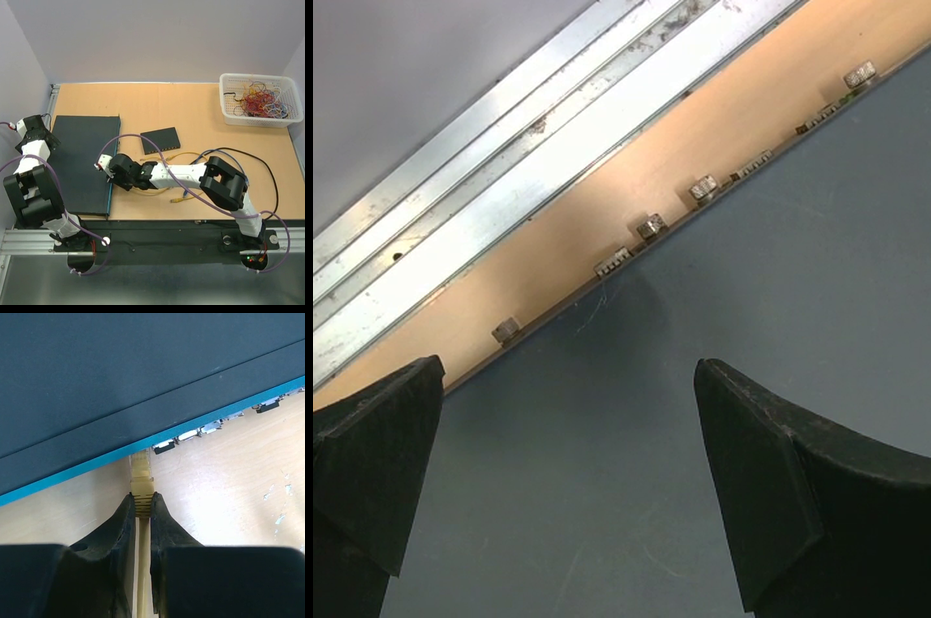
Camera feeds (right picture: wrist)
hand lined up w/ the metal rail seen at column 493, row 188 to within 2 centimetres? Answer yes or no.
Answer:
no
After going 7.1 centimetres forward, am I still short of the metal rail seen at column 493, row 188? Answer yes or no.
Answer:
yes
